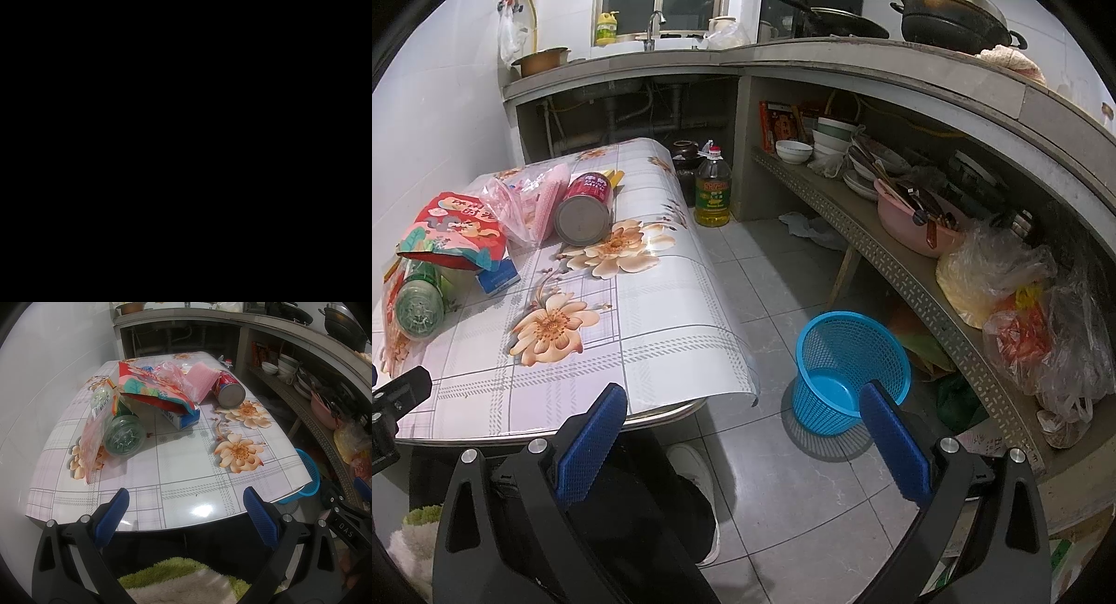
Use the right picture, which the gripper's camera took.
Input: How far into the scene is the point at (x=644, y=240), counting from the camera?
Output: approx. 29.8 centimeters
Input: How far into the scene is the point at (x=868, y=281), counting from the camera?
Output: approx. 102.7 centimeters
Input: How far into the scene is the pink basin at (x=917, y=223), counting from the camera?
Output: approx. 40.7 centimeters
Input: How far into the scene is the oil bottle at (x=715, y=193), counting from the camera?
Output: approx. 111.5 centimeters
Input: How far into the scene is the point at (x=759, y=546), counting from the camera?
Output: approx. 43.8 centimeters
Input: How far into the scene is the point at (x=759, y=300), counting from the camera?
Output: approx. 92.5 centimeters
